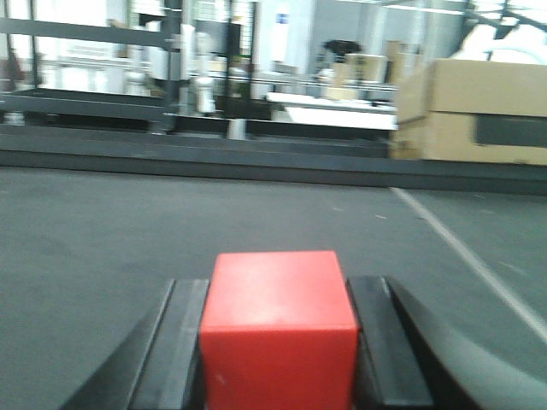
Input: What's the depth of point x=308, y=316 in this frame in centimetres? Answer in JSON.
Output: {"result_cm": 9.2}
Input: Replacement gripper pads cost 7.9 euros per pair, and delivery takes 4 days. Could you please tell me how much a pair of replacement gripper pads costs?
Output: A pair of replacement gripper pads costs 7.9 euros.
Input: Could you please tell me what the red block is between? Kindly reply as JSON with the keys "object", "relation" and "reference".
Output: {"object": "red block", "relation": "between", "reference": "gripper fingers"}
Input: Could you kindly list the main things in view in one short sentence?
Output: In view are a red block, dark gripper fingers, a dark grey surface with a pale line, a brown cardboard box, a dark metal frame and a blurry room with windows.
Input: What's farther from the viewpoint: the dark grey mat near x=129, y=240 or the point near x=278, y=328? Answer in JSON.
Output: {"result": "dark grey mat"}
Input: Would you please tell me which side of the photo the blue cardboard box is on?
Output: The cardboard box is brown rather than blue, and it is on the right side of the photo.
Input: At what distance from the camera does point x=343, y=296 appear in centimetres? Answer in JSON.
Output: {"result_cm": 9.9}
